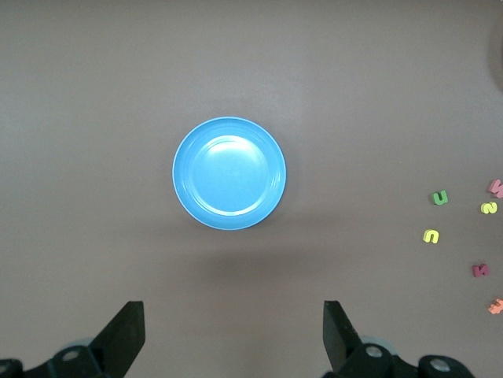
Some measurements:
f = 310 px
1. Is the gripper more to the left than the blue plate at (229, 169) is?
Nope.
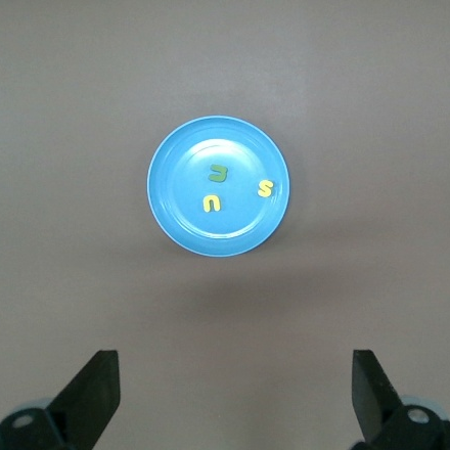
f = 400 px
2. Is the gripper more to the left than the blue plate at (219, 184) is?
Nope.
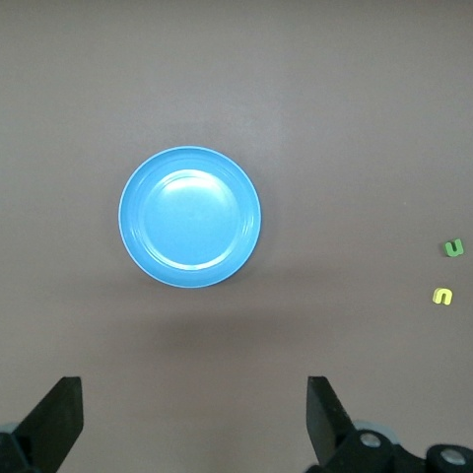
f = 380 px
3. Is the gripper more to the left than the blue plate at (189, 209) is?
Nope.
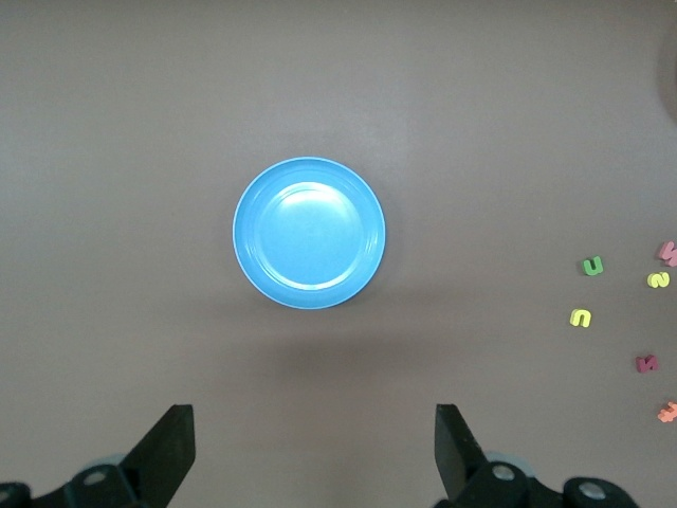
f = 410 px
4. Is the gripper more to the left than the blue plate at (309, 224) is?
Nope.
